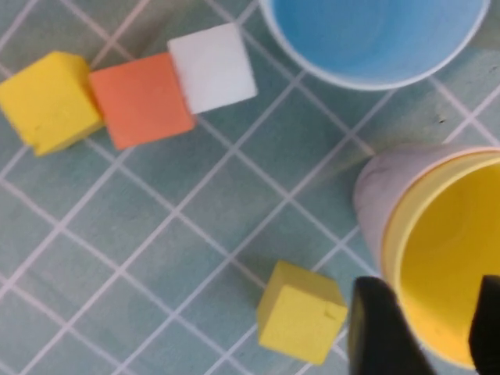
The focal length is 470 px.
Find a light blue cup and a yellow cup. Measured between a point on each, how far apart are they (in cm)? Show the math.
Light blue cup: pixel (362, 44), depth ≈ 24.0 cm
Yellow cup: pixel (440, 245), depth ≈ 24.7 cm
Offset across the image ≈ 11.0 cm
Depth offset = 24.7 - 24.0 = 0.7 cm
Straight-line distance = √(offset across the image² + depth offset²) = √(11.0² + 0.7²) = 11.0 cm
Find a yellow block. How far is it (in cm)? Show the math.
Location: (301, 310)
Edge pixels: (286, 354), (316, 274)
Size in the image = √((316 - 286)² + (354 - 274)²) = 85 px
Real size ≈ 4.6 cm
Depth = focal length · real size / size in the image = 470 · 4.6 / 85 = 25.4 cm
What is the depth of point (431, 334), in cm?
18.4
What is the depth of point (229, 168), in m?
0.257
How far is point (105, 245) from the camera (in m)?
0.265
